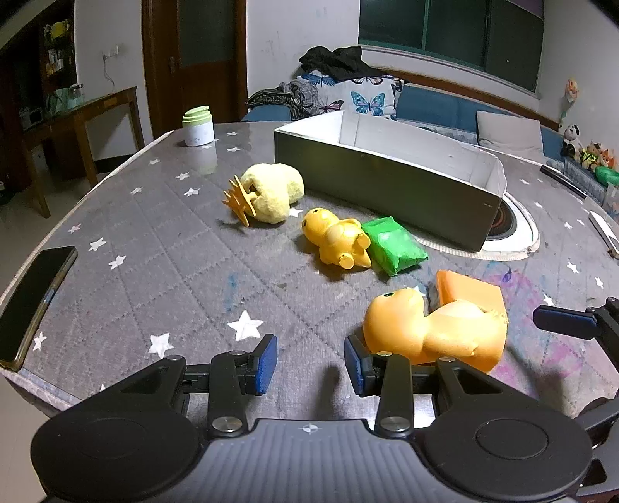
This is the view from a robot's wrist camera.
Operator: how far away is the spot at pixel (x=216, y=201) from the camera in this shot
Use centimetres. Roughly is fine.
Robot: 34 centimetres from the camera.
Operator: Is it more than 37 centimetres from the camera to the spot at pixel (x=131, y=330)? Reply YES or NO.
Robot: NO
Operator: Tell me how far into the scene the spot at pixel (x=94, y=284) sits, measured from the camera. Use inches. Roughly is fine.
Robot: Around 9 inches.
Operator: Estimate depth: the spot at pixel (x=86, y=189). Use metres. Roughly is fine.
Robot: Approximately 1.96 metres.
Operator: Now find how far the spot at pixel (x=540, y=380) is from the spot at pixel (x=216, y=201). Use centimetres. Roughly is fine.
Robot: About 39 centimetres, straight-line.
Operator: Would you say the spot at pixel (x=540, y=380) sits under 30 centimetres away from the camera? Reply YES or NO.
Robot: YES
